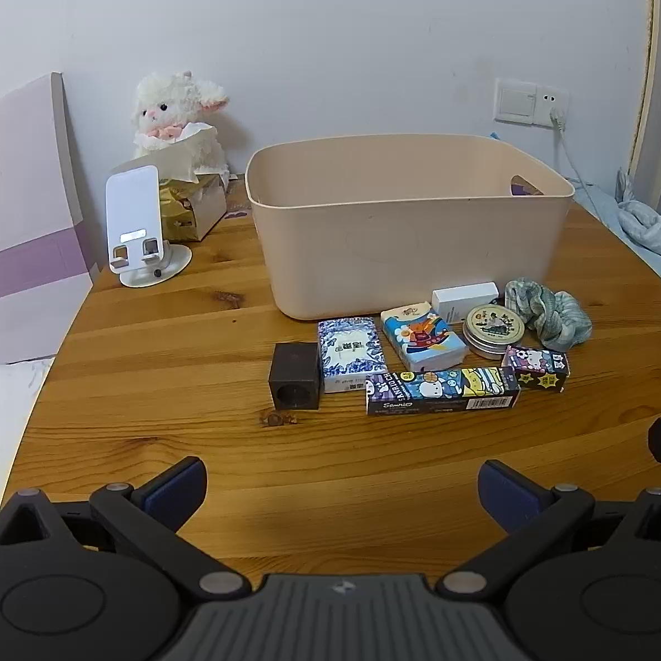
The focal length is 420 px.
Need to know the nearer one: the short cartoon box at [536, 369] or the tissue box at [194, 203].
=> The short cartoon box
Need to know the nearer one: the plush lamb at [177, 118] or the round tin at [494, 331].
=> The round tin
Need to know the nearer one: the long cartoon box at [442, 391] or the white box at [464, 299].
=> The long cartoon box
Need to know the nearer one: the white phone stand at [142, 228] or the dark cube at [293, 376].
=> The dark cube
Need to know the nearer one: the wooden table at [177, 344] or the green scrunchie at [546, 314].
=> The green scrunchie
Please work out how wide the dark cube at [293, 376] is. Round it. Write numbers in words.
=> Four centimetres
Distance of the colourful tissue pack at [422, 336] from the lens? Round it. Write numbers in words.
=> Thirty-two centimetres
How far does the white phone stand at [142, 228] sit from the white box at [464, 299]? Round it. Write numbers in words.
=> Thirty-four centimetres
